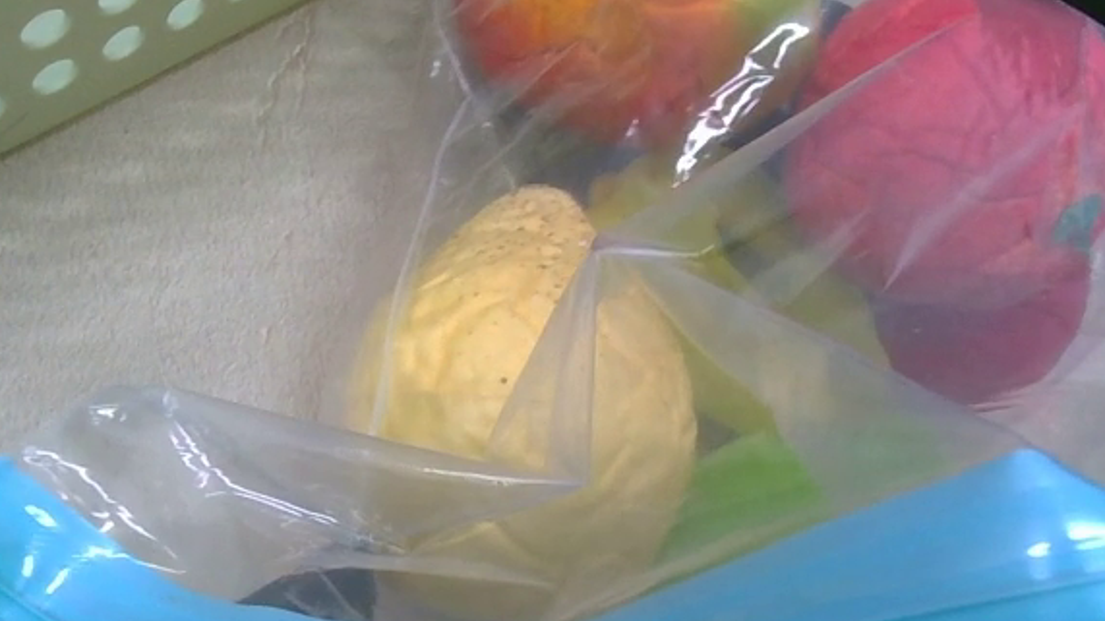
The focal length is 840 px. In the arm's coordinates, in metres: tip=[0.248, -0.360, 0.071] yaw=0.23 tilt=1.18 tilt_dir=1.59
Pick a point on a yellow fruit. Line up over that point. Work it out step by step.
Yellow fruit: at (449, 351)
Going straight down, the gripper lands at: (471, 598)
Error right in the picture ~ -0.024 m
Error up in the picture ~ 0.038 m
Picture right, in the arm's axes = (cos(yaw), sin(yaw)) = (cos(0.23), sin(0.23)) = (0.974, 0.228)
Picture up, in the arm's axes = (-sin(yaw), cos(yaw)) = (-0.228, 0.974)
Move = error right * picture right + error up * picture up = -0.024 * (0.974, 0.228) + 0.038 * (-0.228, 0.974) = (-0.032, 0.032) m
New position = tip + move = (0.248, -0.360) + (-0.032, 0.032) = (0.216, -0.328) m
Length of the move = sqrt((-0.032)**2 + 0.032**2) = 0.045 m
Lined up already (within 0.02 m)? 0.045 >= 0.02, so no
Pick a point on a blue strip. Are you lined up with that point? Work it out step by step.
Blue strip: at (1001, 573)
Going straight down, the gripper lands at: (471, 598)
Error right in the picture ~ -0.010 m, ignoring height (the point only appears right of the landing spot because of the viewpoint)
Error up in the picture ~ -0.012 m, ignoring height (the point only appears above the landing spot because of the viewpoint)
Picture right, in the arm's axes = (cos(yaw), sin(yaw)) = (cos(0.23), sin(0.23)) = (0.974, 0.228)
Picture up, in the arm's axes = (-sin(yaw), cos(yaw)) = (-0.228, 0.974)
Move = error right * picture right + error up * picture up = -0.010 * (0.974, 0.228) + (-0.012) * (-0.228, 0.974) = (-0.007, -0.014) m
New position = tip + move = (0.248, -0.360) + (-0.007, -0.014) = (0.241, -0.374) m
Length of the move = sqrt((-0.007)**2 + (-0.014)**2) = 0.016 m
Lined up (within 0.02 m)? 0.016 < 0.02, so yes
